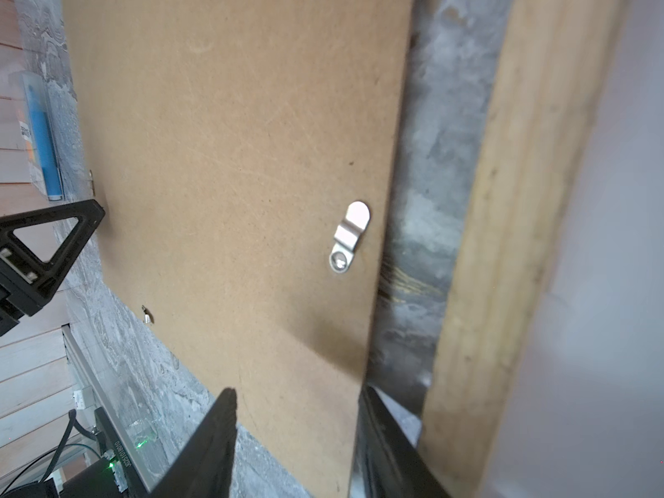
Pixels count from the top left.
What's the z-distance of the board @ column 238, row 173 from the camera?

Approximately 0.110 m

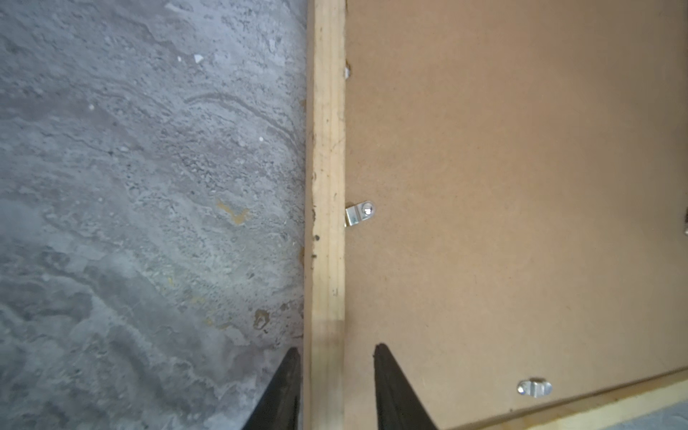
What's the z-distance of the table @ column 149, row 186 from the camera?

Approximately 0.103 m

